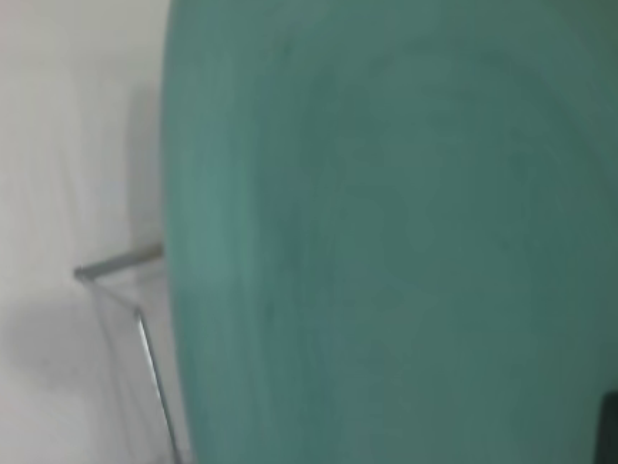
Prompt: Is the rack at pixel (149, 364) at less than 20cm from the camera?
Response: no

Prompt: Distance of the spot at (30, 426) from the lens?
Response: Depth: 32.7cm.

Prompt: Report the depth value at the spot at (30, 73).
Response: Looks like 33.6cm.

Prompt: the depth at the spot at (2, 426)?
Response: Maybe 32.3cm.

